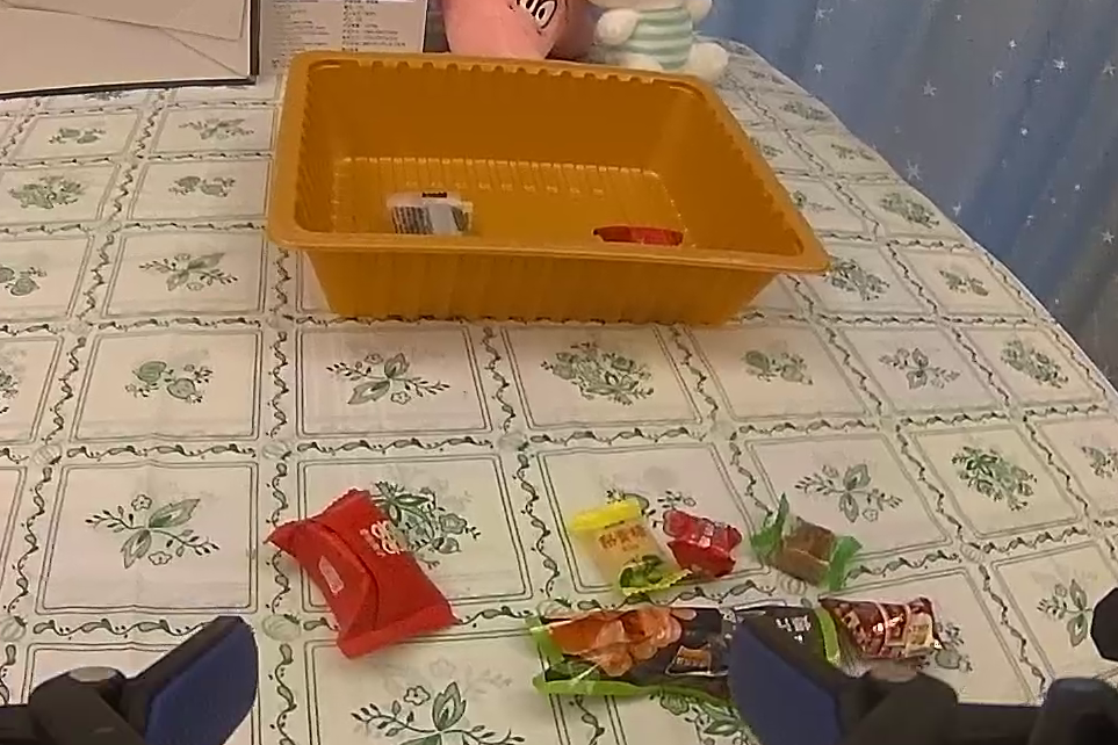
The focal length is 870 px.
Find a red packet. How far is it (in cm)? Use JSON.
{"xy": [377, 594], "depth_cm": 28.1}
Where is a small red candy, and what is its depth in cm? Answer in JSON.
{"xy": [700, 542], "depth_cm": 31.6}
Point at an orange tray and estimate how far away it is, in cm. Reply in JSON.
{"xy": [552, 149], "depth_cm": 53.8}
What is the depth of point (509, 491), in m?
0.348
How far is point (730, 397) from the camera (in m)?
0.409
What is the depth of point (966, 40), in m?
0.836
